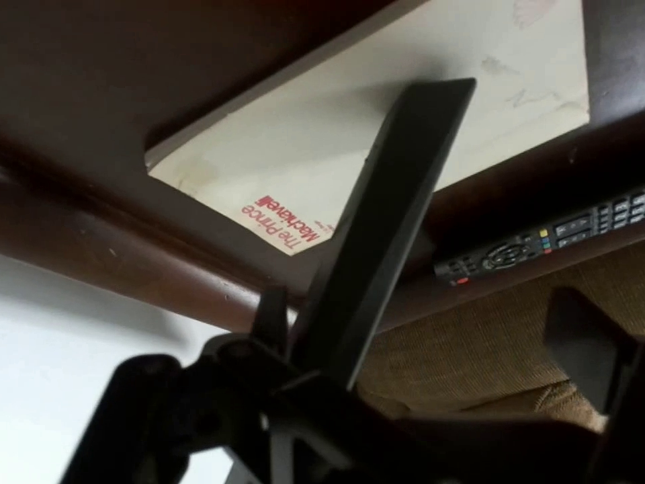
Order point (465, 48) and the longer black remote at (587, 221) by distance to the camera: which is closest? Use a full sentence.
In this photo, of point (465, 48) and the longer black remote at (587, 221), the one closer to the camera is point (465, 48).
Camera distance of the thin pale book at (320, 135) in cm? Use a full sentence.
The camera's distance to the thin pale book at (320, 135) comes out to 23.3 cm.
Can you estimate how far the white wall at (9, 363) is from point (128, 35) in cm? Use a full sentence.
The distance of point (128, 35) from the white wall at (9, 363) is about 27.6 cm.
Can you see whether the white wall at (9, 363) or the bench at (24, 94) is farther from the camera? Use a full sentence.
Of the two, the white wall at (9, 363) and the bench at (24, 94), the farther is the white wall.
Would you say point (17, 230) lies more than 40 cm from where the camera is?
Nope.
